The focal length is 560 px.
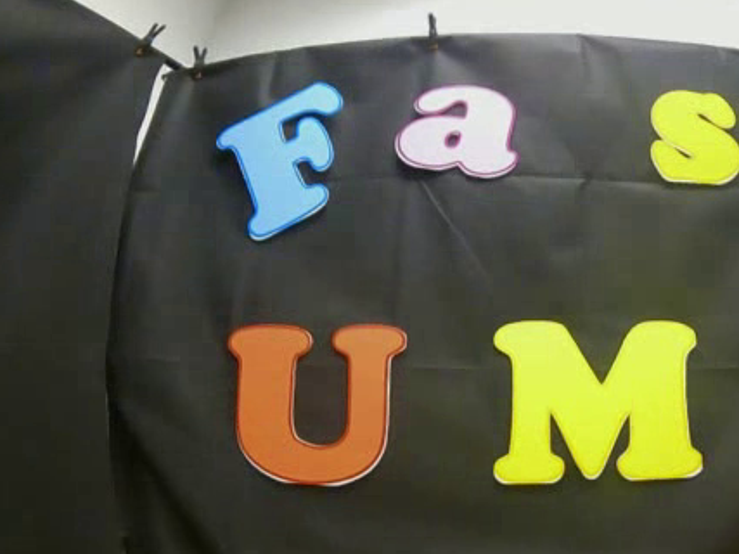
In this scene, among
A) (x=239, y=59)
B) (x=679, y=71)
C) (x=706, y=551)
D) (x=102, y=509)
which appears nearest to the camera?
(x=706, y=551)

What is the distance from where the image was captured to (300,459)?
824 millimetres

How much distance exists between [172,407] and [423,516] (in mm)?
461

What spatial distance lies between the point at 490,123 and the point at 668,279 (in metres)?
0.46

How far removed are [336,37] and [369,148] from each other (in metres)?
0.44

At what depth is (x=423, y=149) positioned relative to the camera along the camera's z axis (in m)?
0.99

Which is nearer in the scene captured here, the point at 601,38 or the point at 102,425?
the point at 102,425

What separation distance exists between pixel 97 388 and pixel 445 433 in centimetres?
59.5

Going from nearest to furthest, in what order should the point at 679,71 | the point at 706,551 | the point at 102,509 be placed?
the point at 706,551, the point at 102,509, the point at 679,71

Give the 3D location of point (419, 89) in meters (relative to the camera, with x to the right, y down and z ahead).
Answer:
(0.078, -0.423, 1.041)

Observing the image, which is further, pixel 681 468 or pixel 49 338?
pixel 49 338

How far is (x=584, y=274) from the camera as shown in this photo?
85.7 centimetres

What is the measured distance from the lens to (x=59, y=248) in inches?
32.96

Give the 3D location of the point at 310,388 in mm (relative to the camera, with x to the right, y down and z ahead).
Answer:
(-98, 197, 868)

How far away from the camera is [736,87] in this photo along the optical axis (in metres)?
0.93

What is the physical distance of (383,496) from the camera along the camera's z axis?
0.77 metres

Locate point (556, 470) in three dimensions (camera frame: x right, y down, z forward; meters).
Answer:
(0.266, 0.318, 0.725)

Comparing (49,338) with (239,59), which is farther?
(239,59)

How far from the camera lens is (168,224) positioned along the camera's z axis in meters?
0.99

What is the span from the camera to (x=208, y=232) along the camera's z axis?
3.304ft

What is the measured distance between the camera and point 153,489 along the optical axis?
862 millimetres

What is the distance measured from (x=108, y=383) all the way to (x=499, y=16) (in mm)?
1183

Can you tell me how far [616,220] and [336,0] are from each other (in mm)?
980
